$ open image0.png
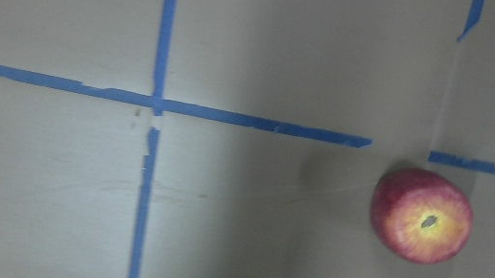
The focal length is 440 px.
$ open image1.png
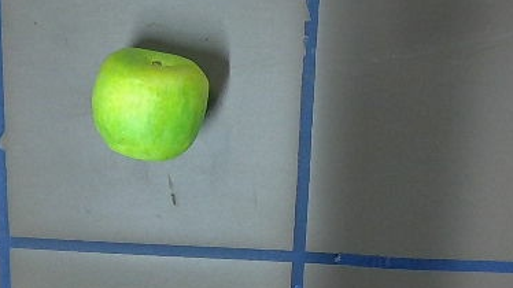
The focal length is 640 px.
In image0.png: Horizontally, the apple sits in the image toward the right.
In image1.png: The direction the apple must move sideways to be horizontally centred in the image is right.
